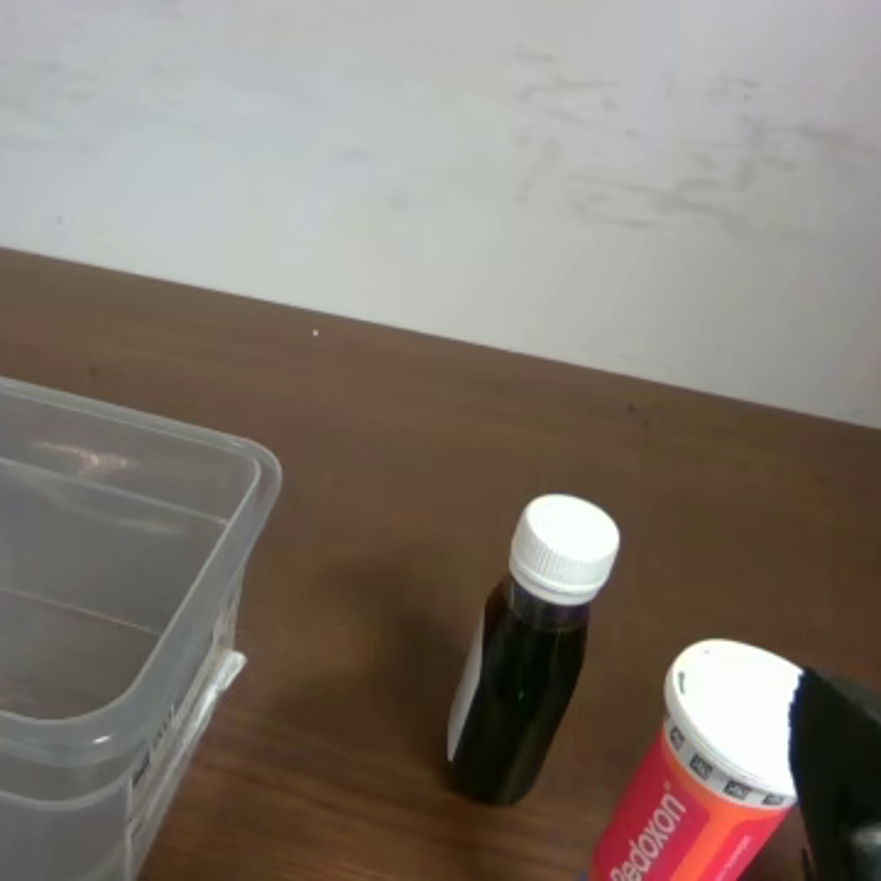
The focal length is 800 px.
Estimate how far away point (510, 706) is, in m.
0.255
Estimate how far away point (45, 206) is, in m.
0.643
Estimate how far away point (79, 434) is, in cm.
28.6
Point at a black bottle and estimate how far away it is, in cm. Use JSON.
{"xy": [529, 647], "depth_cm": 24.3}
